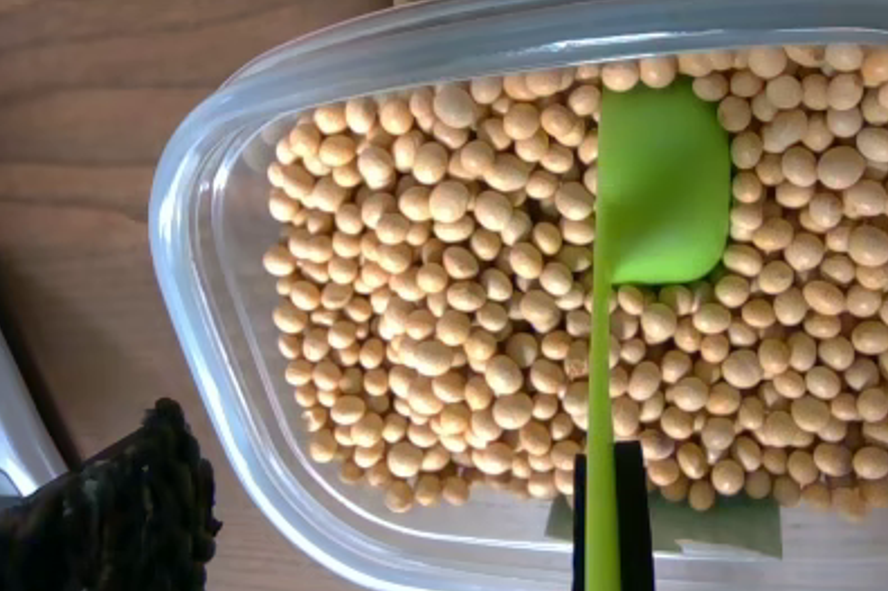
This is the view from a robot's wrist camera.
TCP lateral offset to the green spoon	0.022 m right
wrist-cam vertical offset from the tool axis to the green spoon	0.009 m up
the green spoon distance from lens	0.132 m
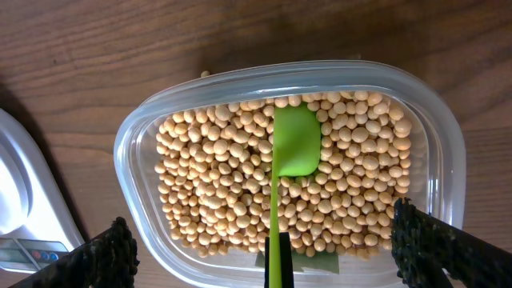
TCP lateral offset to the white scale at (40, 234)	0.225 m left
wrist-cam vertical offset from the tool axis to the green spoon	0.010 m up
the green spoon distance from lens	0.132 m
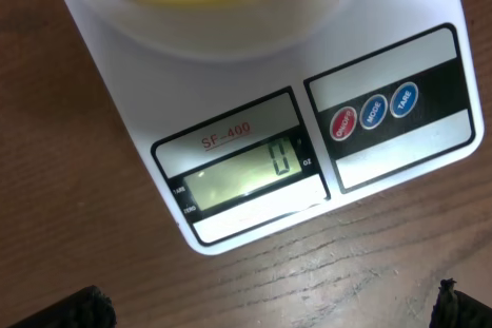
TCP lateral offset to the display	0.002 m left
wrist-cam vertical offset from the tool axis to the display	0.014 m up
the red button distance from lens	0.153 m
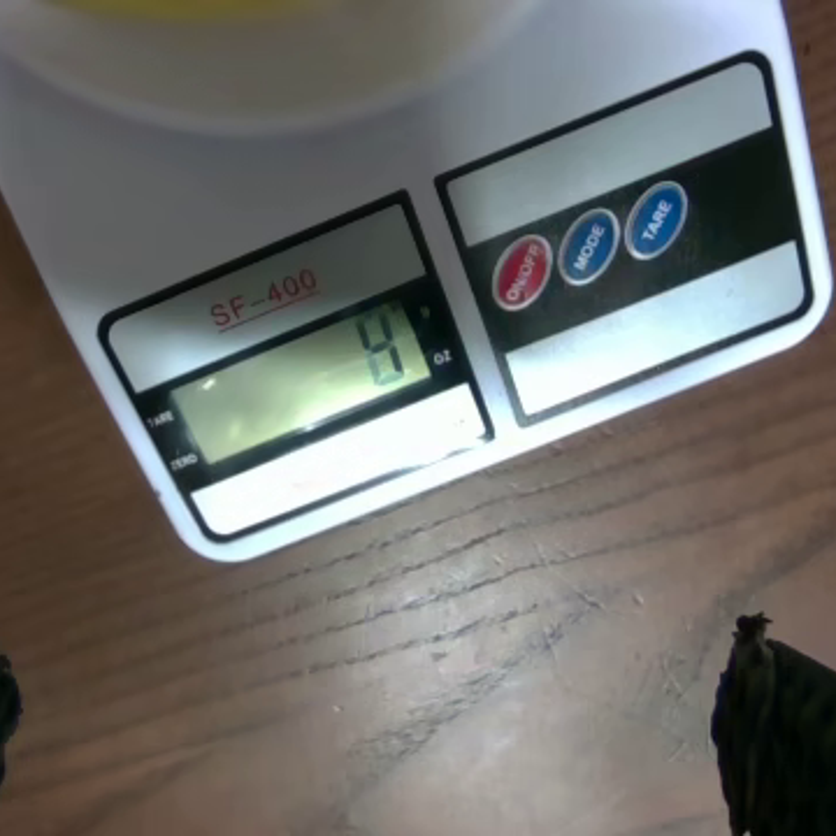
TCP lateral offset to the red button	0.031 m right
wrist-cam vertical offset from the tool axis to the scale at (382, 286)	0.029 m up
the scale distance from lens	0.153 m
